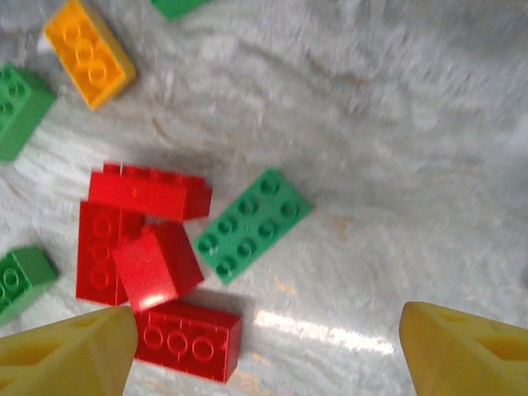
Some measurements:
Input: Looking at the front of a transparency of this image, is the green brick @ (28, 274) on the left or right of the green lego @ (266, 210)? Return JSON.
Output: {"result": "left"}
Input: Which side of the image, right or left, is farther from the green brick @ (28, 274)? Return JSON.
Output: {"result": "right"}
